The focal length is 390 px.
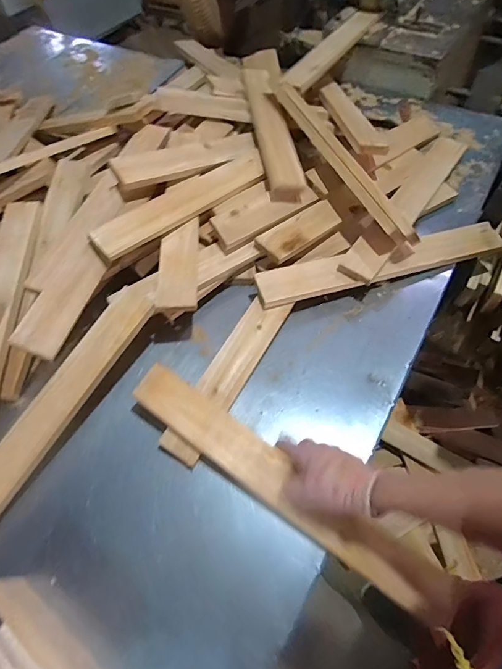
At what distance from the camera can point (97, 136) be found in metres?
0.96

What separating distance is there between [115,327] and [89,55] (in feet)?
4.96

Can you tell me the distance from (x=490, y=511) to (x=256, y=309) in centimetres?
46.3

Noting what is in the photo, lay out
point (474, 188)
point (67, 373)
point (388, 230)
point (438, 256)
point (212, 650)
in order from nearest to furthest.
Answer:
1. point (212, 650)
2. point (67, 373)
3. point (388, 230)
4. point (438, 256)
5. point (474, 188)

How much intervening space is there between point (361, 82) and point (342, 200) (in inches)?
25.06

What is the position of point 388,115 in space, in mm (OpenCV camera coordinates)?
(396, -636, 1134)

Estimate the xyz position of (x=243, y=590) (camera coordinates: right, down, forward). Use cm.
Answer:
(-1.1, 34.8, 55.2)

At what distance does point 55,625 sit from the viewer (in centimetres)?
49.9

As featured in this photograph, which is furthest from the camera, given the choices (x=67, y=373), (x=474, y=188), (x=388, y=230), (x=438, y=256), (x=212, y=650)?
(x=474, y=188)

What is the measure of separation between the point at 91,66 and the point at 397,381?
1661 mm

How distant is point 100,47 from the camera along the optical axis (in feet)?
5.24

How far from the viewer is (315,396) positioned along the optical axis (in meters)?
0.69

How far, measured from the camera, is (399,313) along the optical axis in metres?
0.77

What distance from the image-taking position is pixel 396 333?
0.75 m

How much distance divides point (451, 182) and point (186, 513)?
3.064 feet

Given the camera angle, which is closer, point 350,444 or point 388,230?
point 350,444

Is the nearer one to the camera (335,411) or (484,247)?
(335,411)

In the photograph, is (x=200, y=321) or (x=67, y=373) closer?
(x=67, y=373)

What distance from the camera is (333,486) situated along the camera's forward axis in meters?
0.51

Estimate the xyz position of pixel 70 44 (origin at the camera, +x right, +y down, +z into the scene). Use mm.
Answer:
(-758, -1222, 1582)

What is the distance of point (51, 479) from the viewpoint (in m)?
0.62

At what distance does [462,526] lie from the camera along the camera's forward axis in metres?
0.42

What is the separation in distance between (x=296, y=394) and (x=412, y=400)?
101.6 centimetres
